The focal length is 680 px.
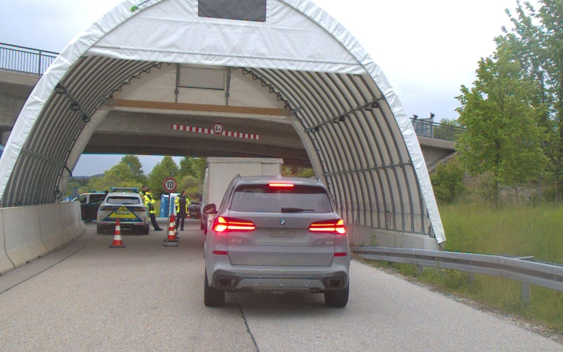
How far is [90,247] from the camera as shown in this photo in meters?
18.9

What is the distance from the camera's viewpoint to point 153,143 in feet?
140

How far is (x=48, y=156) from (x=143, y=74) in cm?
623

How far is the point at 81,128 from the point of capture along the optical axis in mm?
24369

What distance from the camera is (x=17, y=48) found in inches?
1221

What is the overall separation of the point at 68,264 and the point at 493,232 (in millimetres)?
10027

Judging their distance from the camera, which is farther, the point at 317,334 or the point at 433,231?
the point at 433,231

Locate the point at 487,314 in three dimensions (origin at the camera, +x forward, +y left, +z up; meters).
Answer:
(8.97, -2.75, -1.76)

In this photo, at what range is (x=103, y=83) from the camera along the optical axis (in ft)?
72.8

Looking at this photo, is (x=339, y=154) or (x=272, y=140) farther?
(x=272, y=140)

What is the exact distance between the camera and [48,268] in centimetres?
1375

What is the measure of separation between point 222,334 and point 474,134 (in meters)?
20.5

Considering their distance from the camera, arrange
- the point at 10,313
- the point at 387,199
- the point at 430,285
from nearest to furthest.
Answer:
the point at 10,313 → the point at 430,285 → the point at 387,199

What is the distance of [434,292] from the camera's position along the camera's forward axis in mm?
11043

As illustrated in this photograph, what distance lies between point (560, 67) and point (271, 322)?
26259 millimetres

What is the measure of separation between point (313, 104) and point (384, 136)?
526 cm

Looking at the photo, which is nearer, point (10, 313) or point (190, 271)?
point (10, 313)

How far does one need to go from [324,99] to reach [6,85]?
16152 millimetres

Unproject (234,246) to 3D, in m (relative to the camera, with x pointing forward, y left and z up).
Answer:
(8.55, 0.59, -0.84)

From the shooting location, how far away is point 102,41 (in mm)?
15588

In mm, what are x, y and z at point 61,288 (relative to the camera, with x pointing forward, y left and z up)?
(10916, 3498, -1701)

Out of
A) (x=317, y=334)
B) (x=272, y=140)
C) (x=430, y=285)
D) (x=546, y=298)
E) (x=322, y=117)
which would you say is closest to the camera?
(x=317, y=334)

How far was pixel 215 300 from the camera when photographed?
8655mm
